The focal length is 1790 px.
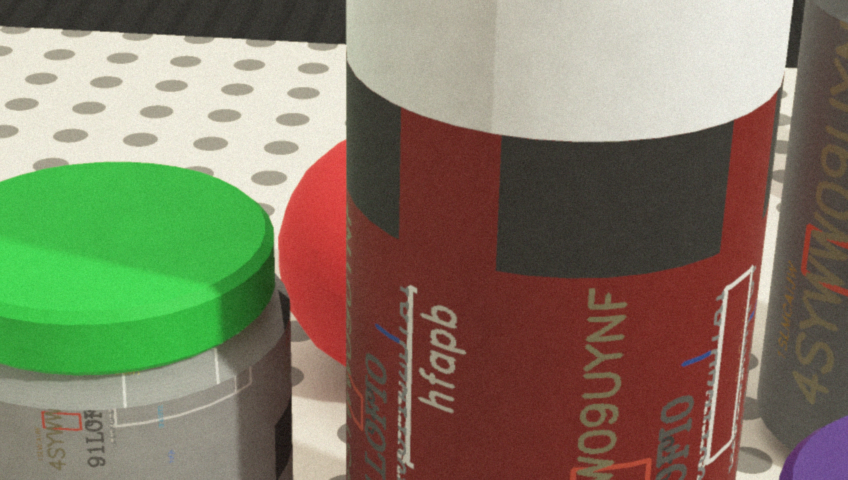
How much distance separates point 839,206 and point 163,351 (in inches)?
7.58

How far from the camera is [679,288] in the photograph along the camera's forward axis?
343 mm

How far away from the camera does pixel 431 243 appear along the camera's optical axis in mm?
343

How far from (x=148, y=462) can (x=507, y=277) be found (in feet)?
0.29

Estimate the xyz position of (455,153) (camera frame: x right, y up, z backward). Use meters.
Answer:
(0.006, 0.016, -0.331)

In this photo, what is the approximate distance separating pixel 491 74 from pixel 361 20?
3.4 centimetres

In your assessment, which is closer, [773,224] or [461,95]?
[461,95]

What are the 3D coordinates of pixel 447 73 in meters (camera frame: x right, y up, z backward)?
(0.004, 0.030, -0.325)

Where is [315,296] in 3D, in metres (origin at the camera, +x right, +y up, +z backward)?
(-0.031, -0.016, -0.511)

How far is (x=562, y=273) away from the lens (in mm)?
335

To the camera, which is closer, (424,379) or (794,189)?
(424,379)

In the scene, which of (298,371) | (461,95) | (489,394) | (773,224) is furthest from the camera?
(773,224)

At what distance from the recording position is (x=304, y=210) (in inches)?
20.31

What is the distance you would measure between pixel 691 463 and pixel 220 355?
0.10 metres

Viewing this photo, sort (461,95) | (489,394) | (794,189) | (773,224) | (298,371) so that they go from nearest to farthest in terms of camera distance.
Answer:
(461,95)
(489,394)
(794,189)
(298,371)
(773,224)

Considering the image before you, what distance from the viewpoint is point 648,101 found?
321 millimetres

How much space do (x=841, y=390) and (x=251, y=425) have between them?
180mm

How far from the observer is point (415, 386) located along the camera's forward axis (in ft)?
1.18

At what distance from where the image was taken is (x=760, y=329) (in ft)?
1.89

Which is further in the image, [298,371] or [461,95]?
[298,371]

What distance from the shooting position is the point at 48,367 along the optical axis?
0.36m

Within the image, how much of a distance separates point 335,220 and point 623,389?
6.77 inches

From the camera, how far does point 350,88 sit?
35.5cm
